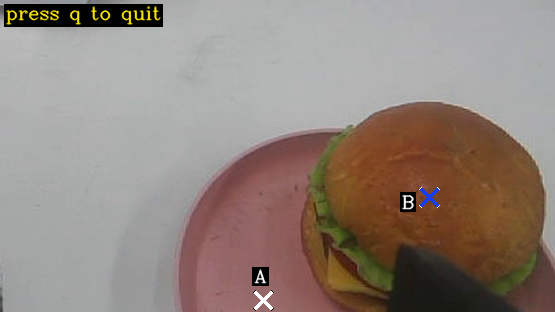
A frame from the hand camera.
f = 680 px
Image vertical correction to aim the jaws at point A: down
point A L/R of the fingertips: right
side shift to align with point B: right: 0.112 m
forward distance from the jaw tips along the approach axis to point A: 0.221 m
